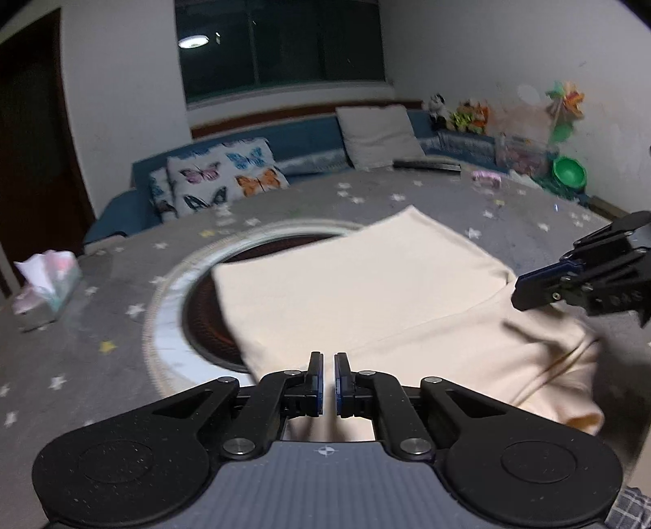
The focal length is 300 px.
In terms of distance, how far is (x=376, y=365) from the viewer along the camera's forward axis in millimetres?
199

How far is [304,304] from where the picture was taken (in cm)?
28.8

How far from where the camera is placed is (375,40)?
2.425 metres

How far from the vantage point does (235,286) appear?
318 mm

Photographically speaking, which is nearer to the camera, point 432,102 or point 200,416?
point 200,416

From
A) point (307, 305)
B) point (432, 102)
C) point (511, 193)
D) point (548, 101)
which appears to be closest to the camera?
point (307, 305)

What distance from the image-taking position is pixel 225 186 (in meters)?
1.425

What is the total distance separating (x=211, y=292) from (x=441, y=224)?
323 mm

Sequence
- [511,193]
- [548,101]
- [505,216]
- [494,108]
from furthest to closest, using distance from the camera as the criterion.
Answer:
[494,108] > [548,101] > [511,193] > [505,216]

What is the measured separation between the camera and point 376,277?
0.313m

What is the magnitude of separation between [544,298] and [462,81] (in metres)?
2.623

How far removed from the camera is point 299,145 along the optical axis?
1.831 metres

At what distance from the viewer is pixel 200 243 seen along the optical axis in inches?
17.24

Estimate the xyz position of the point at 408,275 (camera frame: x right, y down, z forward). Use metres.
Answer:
(0.083, -0.010, 0.309)

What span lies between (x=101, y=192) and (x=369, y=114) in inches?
76.18

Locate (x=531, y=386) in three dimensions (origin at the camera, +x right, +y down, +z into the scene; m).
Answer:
(0.142, 0.071, 0.169)

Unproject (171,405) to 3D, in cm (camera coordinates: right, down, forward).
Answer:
(-4.5, 3.4, 7.3)

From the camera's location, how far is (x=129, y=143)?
1468 mm

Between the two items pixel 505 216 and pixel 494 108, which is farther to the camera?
pixel 494 108

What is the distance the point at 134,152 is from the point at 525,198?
204.8 centimetres

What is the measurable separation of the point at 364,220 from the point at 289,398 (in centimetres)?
37.3

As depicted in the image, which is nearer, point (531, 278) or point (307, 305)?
point (531, 278)

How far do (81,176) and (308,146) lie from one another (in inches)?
61.70
